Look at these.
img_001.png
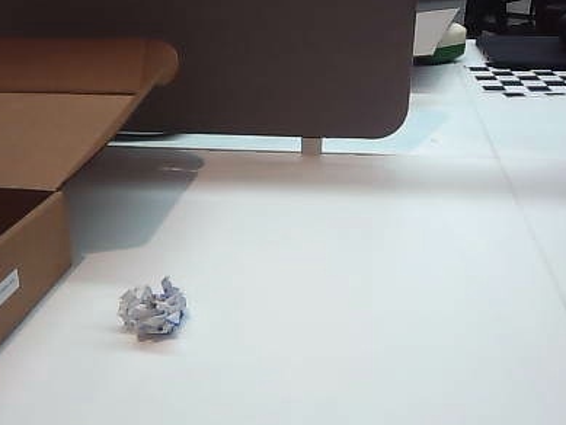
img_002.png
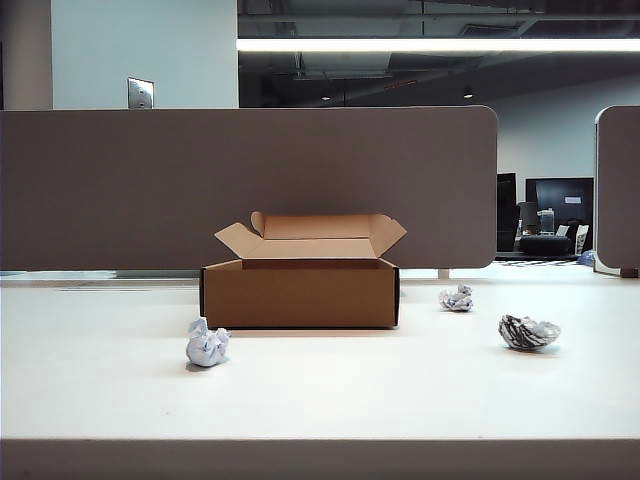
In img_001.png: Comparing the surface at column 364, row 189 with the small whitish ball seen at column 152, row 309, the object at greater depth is the surface at column 364, row 189.
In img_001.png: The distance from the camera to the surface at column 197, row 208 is 599 mm.
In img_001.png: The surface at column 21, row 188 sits 484 mm from the camera.
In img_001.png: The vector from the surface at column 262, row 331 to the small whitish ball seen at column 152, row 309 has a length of 71 mm.
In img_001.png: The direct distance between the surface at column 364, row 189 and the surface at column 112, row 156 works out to 285 mm.
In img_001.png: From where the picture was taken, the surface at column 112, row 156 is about 733 mm away.
